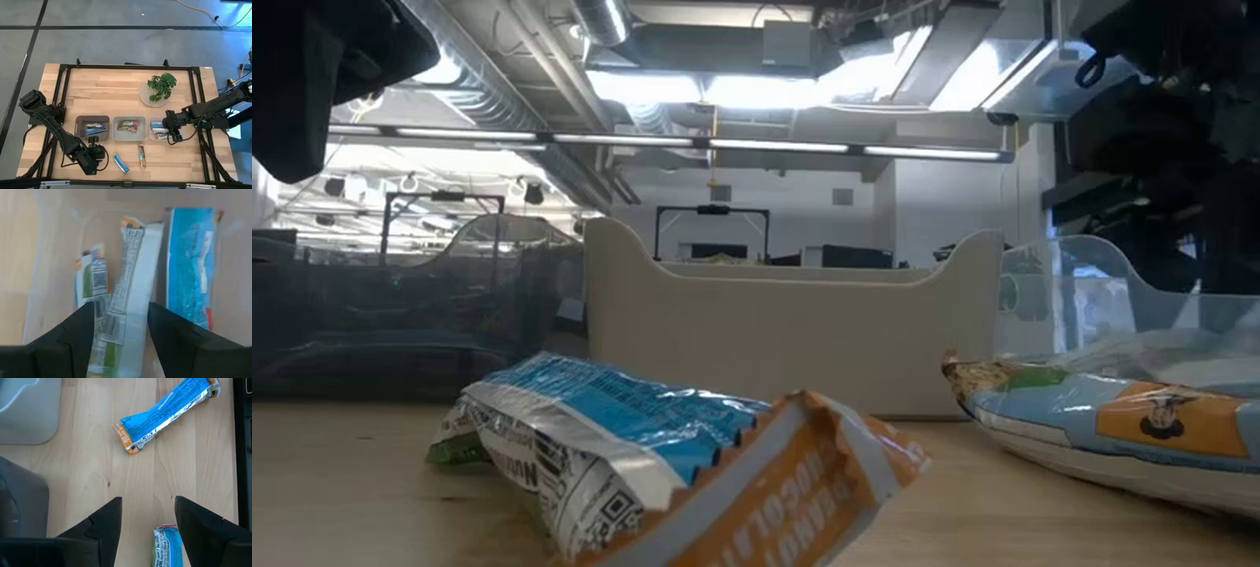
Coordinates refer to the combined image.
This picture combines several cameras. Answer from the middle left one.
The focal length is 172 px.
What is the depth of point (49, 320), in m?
0.154
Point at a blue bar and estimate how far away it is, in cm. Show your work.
Position in the image: (191, 267)
Edge pixels: (167, 267), (214, 268)
Size in pixels = sqrt((214 - 167)^2 + (268 - 267)^2) = 47 px
True size ≈ 3.5 cm
Depth = focal length * true size / size in pixels = 172 * 3.5 / 47 = 12.8 cm
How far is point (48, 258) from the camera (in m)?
0.161
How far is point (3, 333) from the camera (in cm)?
16.0
